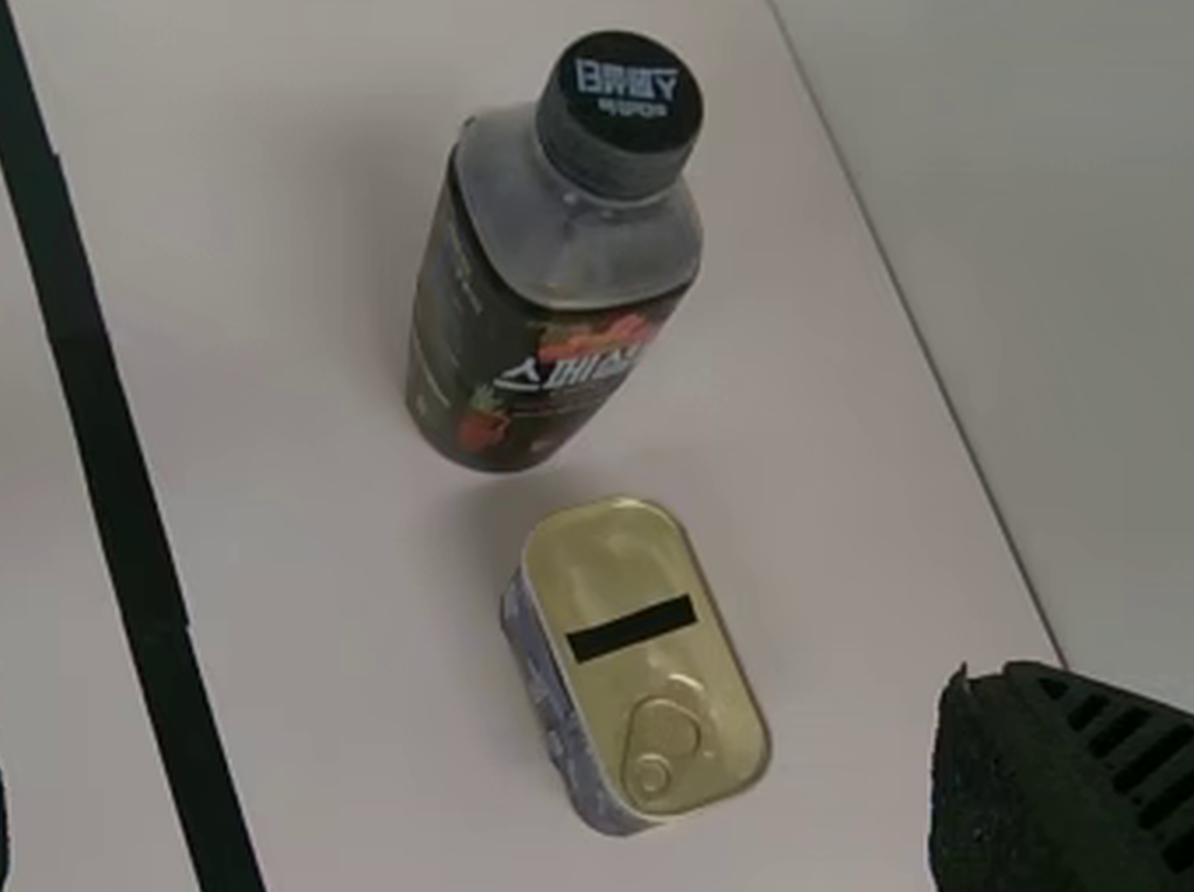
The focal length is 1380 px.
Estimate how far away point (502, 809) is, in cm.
44.2
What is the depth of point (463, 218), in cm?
37.6
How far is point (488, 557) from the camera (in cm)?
46.9
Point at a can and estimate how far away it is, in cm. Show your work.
Position in the image: (639, 687)
Edges: (566, 513), (685, 809)
Span in pixels = √((685 − 566)² + (809 − 513)²) = 319 px
Actual span ≈ 9.8 cm
Distance = focal length × actual span / span in pixels = 1380 × 9.8 / 319 = 42.4 cm
